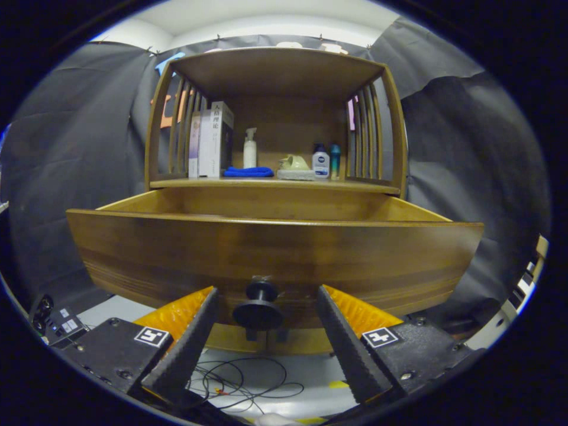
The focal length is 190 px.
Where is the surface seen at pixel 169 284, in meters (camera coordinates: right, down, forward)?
(-0.102, 0.074, 0.137)

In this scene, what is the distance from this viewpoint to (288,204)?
394 mm

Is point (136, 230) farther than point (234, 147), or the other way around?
point (234, 147)

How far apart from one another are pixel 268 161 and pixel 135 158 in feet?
2.914

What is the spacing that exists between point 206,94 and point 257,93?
19.6 cm

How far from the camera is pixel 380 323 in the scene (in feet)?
0.255

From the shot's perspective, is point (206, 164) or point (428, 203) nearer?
point (206, 164)

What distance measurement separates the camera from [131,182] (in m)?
0.897

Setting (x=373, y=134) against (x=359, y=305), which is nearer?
(x=359, y=305)

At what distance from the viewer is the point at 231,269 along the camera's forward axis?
5.32 inches

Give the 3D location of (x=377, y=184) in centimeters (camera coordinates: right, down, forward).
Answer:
(24.3, -8.5, 44.8)

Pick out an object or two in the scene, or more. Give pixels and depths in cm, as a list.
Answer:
- drawer (275,251): 13.3 cm
- folded cloth (248,172): 53.7 cm

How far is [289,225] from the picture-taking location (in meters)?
0.129

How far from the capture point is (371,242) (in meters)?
0.135

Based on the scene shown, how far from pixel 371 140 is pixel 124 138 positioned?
132.1 centimetres

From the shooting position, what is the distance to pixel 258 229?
0.128 m

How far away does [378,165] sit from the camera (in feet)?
1.437

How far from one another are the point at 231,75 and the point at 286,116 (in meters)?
0.282
